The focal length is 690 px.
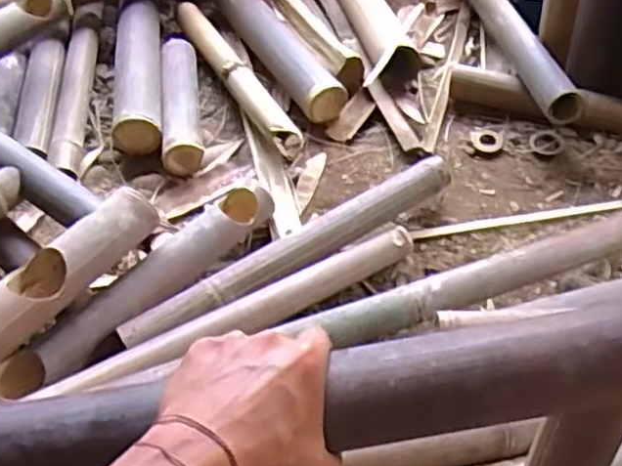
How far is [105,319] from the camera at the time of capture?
92.1cm

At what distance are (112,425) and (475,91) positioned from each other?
995 mm

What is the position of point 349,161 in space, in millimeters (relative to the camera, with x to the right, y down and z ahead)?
(68, -126, 1206)

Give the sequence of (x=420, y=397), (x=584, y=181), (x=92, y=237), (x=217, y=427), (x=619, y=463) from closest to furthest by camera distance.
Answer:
(x=217, y=427)
(x=420, y=397)
(x=619, y=463)
(x=92, y=237)
(x=584, y=181)

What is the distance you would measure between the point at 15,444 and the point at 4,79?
105.1cm

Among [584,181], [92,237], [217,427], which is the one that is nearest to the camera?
[217,427]

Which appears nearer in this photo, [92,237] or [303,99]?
[92,237]

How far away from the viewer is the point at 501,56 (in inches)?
51.37

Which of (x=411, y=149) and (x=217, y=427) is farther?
(x=411, y=149)

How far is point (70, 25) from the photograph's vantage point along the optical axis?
1380 millimetres

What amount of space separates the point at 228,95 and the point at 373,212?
0.444 meters

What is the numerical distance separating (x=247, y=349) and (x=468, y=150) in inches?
34.59

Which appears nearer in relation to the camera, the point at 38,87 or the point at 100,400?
the point at 100,400

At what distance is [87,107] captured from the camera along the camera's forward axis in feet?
4.133

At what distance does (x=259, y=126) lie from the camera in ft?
3.913

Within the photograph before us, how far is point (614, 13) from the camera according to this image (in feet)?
3.803

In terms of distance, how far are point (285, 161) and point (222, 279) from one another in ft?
0.979

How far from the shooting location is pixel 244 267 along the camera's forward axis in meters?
0.962

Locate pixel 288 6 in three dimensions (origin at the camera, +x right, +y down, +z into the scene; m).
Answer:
(-0.047, -0.467, 1.408)

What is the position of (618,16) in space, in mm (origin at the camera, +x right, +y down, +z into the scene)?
(534, -377, 1161)

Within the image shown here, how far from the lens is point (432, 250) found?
41.84 inches

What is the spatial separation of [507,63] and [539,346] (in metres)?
0.967

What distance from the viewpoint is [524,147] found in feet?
3.914
